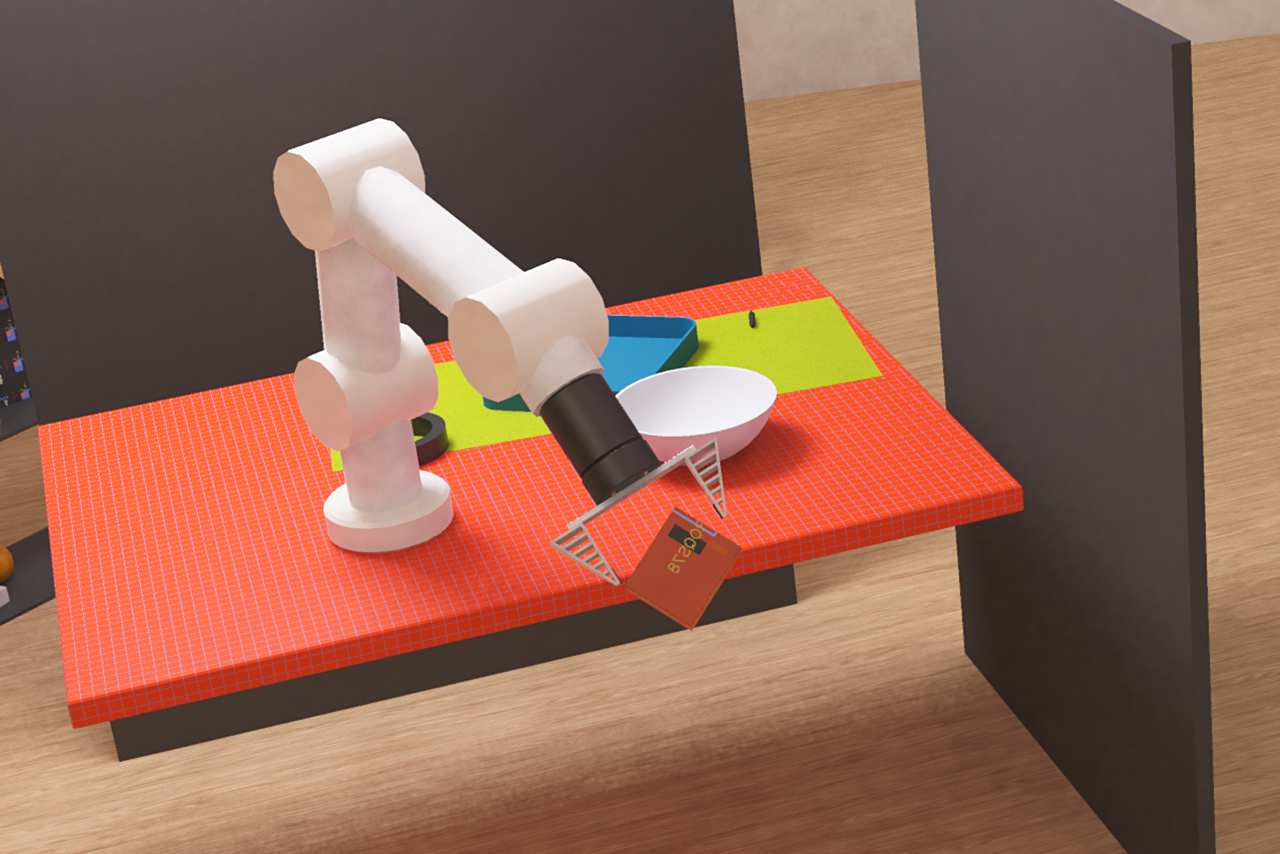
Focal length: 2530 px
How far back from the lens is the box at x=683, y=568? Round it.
2.2 m
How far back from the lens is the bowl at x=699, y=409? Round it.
2.8 m
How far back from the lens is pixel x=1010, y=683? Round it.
3.3 m
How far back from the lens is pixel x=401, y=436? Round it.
2.6 m
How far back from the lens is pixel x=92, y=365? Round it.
3.2 m
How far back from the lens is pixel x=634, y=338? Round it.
3.0 m
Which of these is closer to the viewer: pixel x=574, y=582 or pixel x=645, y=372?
pixel x=574, y=582
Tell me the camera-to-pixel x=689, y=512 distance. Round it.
2.6 m
